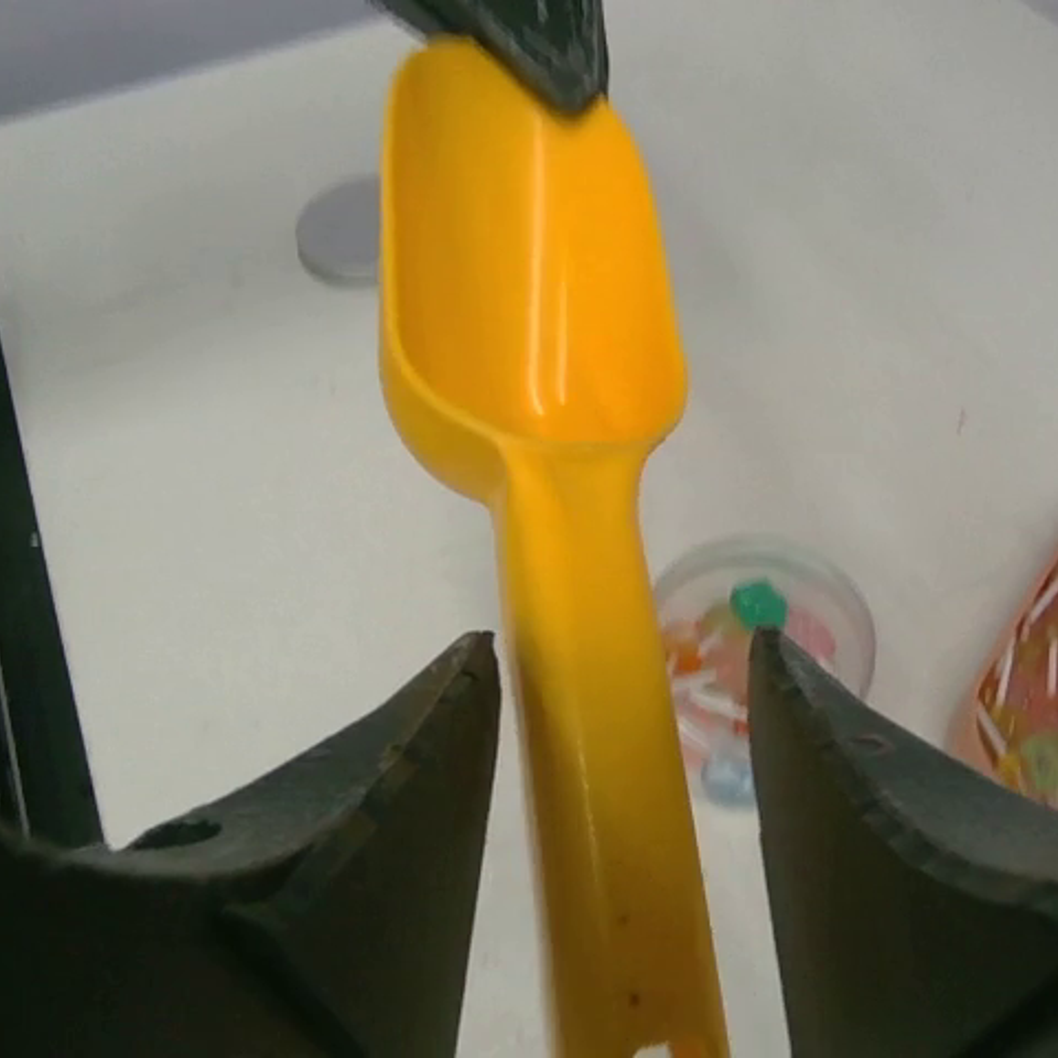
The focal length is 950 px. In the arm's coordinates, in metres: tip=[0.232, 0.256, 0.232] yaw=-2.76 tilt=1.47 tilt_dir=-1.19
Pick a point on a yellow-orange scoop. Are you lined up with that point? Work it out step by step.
Yellow-orange scoop: at (536, 380)
Spot straight below the gripper: (624, 651)
Error right in the image ~ -0.019 m
Error up in the image ~ 0.069 m
Image right, in the arm's axes = (cos(yaw), sin(yaw)) = (cos(-2.76), sin(-2.76)) = (-0.928, -0.372)
Image up, in the arm's axes = (-sin(yaw), cos(yaw)) = (0.372, -0.928)
Move = error right * image right + error up * image up = -0.019 * (-0.928, -0.372) + 0.069 * (0.372, -0.928) = (0.043, -0.057) m
New position = tip + move = (0.232, 0.256) + (0.043, -0.057) = (0.275, 0.199) m
Distance to move = sqrt(0.043**2 + (-0.057)**2) = 0.071 m
Lined up (within 0.02 m)? 0.071 >= 0.02, so no
